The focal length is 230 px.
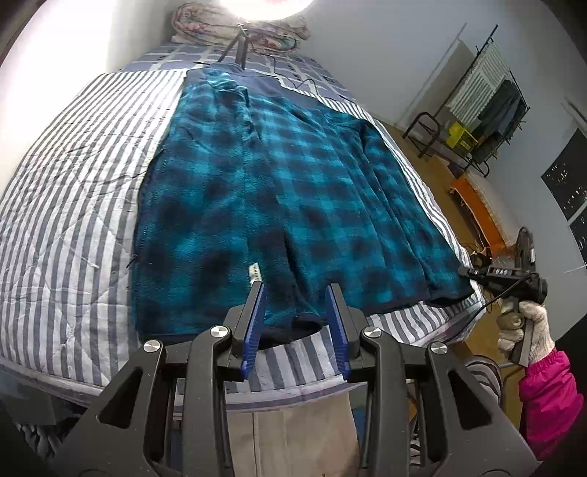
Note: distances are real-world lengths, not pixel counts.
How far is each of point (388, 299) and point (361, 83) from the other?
211.5 cm

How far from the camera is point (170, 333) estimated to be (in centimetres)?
15.0

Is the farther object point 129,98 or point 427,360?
point 129,98

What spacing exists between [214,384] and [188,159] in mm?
253

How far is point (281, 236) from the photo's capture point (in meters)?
0.229

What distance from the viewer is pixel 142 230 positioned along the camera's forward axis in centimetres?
17.5

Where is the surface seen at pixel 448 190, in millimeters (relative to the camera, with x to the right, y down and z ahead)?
(1306, -359, 1567)

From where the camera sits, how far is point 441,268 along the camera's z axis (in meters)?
0.328

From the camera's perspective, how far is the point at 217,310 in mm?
175

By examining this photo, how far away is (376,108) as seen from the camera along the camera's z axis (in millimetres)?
1936

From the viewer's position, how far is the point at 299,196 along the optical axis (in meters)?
0.297

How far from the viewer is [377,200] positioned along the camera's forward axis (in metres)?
0.364

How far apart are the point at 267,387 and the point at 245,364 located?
0.136 m

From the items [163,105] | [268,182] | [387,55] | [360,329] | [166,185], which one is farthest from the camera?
[387,55]

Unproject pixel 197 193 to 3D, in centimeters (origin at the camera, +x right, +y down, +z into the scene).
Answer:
(-10.3, -4.2, 21.9)

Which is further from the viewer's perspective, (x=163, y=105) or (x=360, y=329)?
(x=163, y=105)

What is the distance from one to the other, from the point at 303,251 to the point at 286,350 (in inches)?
4.19
